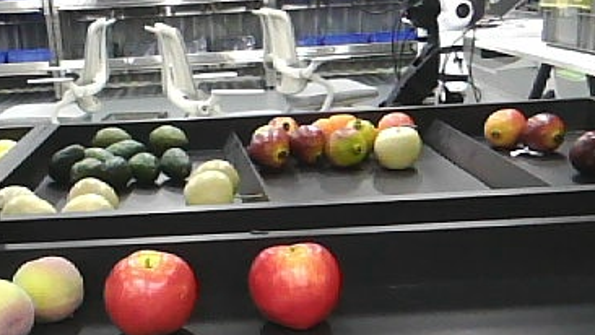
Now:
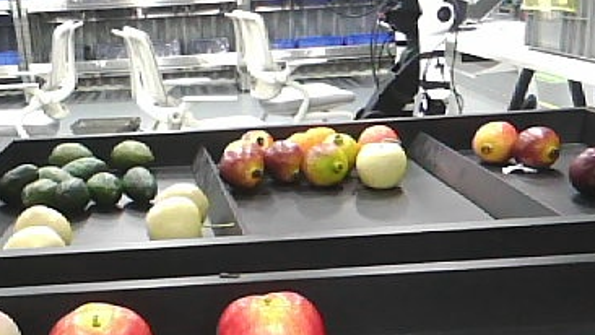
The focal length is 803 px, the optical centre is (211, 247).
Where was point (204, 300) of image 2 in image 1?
[237, 251]
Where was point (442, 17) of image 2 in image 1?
[461, 13]
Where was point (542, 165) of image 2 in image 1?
[547, 148]
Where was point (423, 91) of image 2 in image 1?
[442, 84]
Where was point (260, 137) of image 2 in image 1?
[286, 122]
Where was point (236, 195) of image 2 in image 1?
[264, 174]
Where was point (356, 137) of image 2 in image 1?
[375, 123]
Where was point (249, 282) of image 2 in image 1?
[276, 237]
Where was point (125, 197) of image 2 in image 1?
[163, 175]
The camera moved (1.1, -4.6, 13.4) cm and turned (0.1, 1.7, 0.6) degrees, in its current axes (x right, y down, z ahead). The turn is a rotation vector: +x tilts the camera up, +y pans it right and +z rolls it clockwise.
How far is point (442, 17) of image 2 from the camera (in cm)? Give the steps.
In image 1: (461, 13)
Lens distortion: small
Corrected for the turn = (461, 13) rotated by (-0.1, -1.7, -0.6) degrees = (433, 14)
Shift in x = 433 - 442 = -9 px, too small to triangulate
Depth by eye ≈ 220.3 cm
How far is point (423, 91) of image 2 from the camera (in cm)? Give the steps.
In image 1: (442, 84)
Lens distortion: small
Corrected for the turn = (442, 84) rotated by (-0.1, -1.7, -0.6) degrees = (415, 84)
Shift in x = 415 - 423 = -8 px, too small to triangulate
Depth by eye ≈ 229.4 cm
